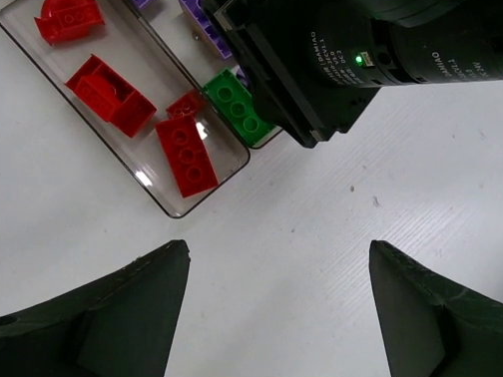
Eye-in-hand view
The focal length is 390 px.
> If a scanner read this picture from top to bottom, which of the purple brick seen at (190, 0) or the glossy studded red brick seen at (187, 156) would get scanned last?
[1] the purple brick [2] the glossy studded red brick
[2] the glossy studded red brick
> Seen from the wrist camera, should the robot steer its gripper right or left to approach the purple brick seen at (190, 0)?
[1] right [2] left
[2] left
